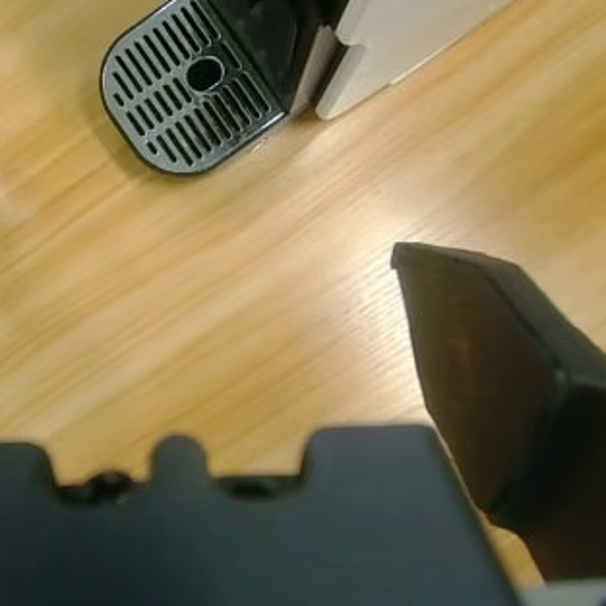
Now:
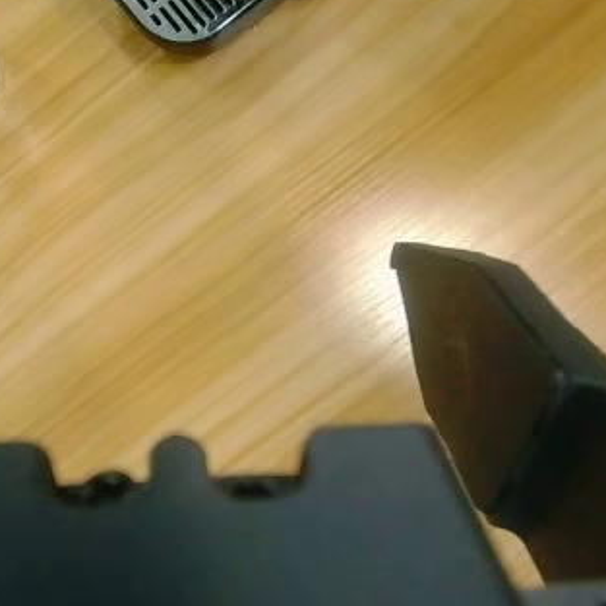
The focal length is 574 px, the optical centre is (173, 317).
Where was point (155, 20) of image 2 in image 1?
[151, 148]
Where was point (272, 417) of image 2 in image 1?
hidden
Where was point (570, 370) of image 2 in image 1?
on the gripper
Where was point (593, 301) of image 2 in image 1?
hidden
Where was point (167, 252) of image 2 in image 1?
[149, 374]
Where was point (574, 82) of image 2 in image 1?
[570, 229]
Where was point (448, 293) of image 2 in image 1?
on the gripper
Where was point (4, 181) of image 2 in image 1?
out of view
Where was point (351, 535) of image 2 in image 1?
on the gripper
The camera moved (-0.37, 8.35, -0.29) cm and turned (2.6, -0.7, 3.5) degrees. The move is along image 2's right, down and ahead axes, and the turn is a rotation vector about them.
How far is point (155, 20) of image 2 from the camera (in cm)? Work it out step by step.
Match in image 1: (151, 148)
Lens distortion: small
With the camera's turn undone = (151, 148) rotated by (-2.6, 0.7, -3.5) degrees = (149, 177)
Parallax in y = 177 − 20 = 157 px
Pixels from centre = 177 − 317 = -140 px
Depth = (focal length × move down − pixels from centre × move ahead) / parallax = (574 × 8.35 − (-140) × (-0.29)) / 157 = (4792.9 − 40.6) / 157 = 4752.3 / 157 = 30.3 cm
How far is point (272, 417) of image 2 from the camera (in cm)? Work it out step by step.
Match in image 1: hidden, so can't triangulate
Estimated depth ≈ 31.5 cm
